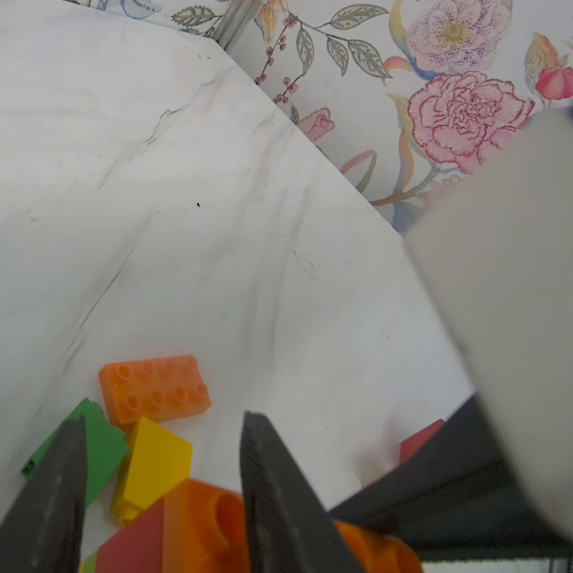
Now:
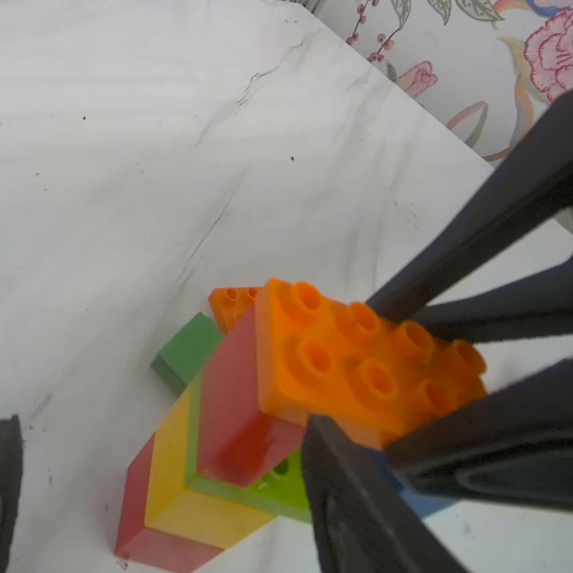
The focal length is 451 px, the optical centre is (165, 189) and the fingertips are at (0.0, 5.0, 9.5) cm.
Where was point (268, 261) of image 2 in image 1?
[167, 323]
